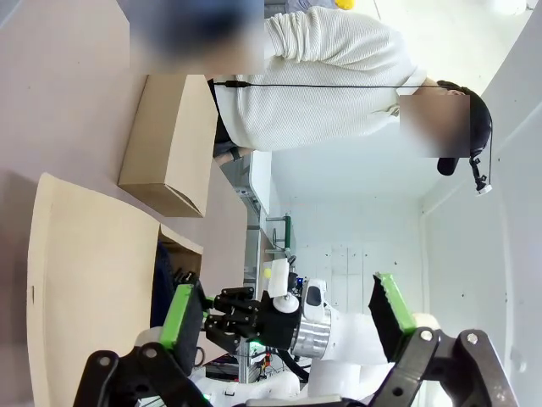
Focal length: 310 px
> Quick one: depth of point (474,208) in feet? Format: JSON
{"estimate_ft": 9.7}
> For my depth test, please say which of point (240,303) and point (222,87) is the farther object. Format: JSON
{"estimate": "point (222,87)"}
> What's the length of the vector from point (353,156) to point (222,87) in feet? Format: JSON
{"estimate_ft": 10.2}
